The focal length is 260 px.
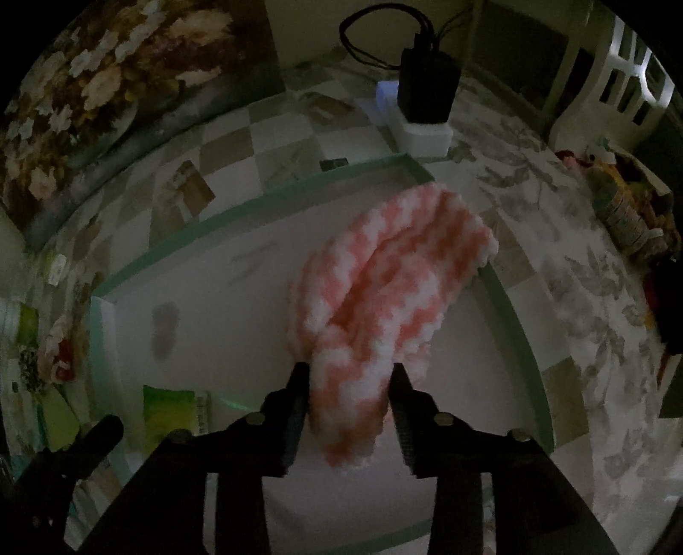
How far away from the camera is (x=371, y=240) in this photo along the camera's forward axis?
0.450 ft

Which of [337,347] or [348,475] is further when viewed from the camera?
[348,475]

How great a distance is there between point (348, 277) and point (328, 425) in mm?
72

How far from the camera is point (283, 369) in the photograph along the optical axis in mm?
150

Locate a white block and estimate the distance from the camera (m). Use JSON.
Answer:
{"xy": [424, 139], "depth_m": 0.188}

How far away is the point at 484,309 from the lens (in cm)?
15.2

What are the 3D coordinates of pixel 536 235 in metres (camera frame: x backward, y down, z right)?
(-0.176, -0.055, 0.162)

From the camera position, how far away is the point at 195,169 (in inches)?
8.34

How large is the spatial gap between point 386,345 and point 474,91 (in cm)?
39.0

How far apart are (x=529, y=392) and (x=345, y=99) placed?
1.073ft

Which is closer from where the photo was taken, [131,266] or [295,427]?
[295,427]

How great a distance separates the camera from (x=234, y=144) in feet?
0.717

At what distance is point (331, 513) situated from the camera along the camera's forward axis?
0.399ft

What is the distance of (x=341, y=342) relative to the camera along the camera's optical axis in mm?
115

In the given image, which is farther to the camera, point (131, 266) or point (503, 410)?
point (131, 266)

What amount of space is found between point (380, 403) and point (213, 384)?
0.113 m

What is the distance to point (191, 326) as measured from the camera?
16.0 centimetres

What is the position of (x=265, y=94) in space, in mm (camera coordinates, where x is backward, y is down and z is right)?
(-252, -268, -104)

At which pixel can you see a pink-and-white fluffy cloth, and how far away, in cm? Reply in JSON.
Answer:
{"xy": [380, 290], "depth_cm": 13.7}
